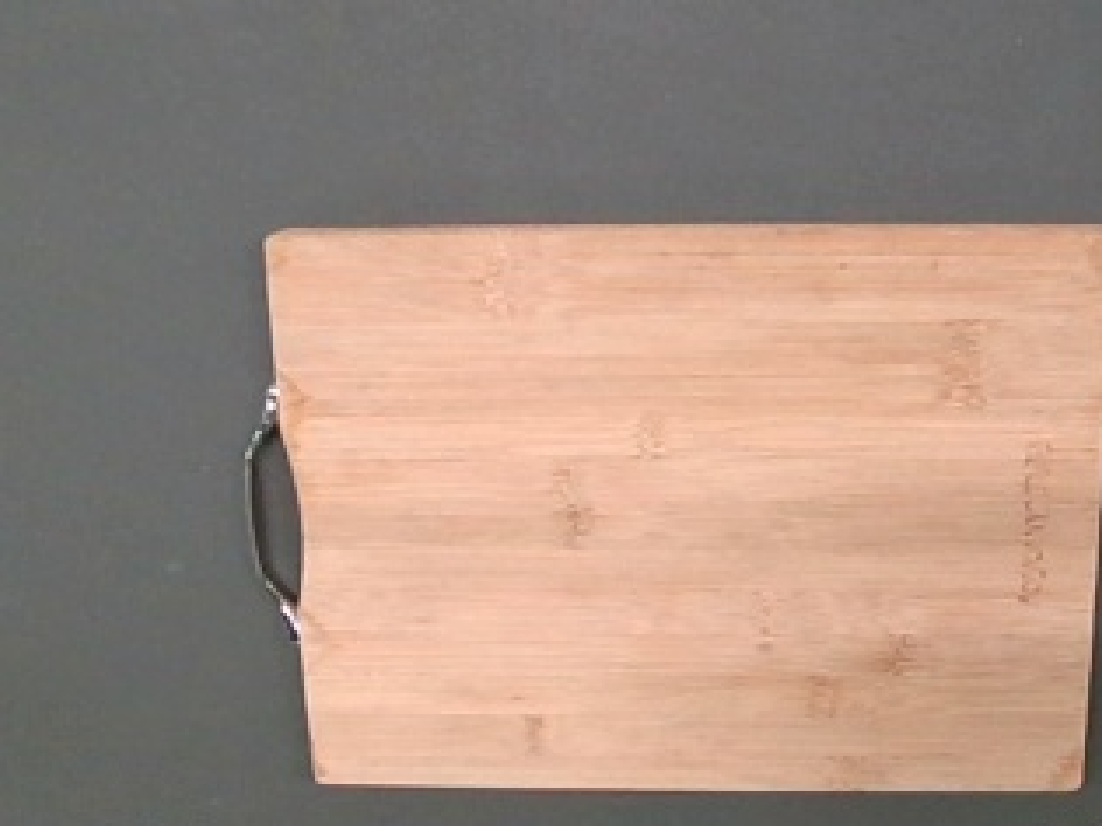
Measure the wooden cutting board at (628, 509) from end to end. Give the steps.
True span ≈ 32.4 cm
Edges: (302, 509), (1096, 509)
Apparent span = 1096 − 302 = 794 px
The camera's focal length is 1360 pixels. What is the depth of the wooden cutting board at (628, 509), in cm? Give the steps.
Distance = focal length × true span ÷ apparent span = 1360 × 32.4 ÷ 794 = 55.5 cm
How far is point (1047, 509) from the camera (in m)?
0.55
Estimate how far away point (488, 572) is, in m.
0.56
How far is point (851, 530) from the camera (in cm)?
55.2
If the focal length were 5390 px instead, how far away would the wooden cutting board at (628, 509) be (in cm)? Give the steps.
Distance = focal length × true span ÷ apparent span = 5390 × 32.4 ÷ 794 = 219.9 cm
